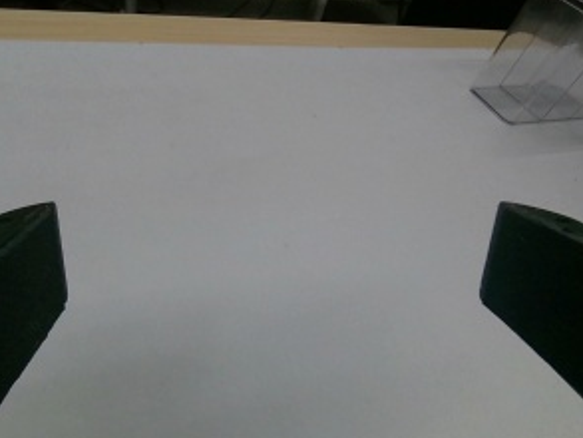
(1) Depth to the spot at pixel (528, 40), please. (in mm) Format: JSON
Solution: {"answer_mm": 397}
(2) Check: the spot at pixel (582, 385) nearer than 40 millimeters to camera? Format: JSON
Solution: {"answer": false}
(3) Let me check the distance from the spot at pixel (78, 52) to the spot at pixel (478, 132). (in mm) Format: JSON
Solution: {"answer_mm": 345}
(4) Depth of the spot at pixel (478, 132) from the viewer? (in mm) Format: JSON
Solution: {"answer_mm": 401}
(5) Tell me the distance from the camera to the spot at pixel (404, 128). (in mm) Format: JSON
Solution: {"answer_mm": 372}
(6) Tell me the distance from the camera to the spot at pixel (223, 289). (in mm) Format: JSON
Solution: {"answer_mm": 219}
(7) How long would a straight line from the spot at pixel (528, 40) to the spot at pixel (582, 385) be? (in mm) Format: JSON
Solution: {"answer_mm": 398}
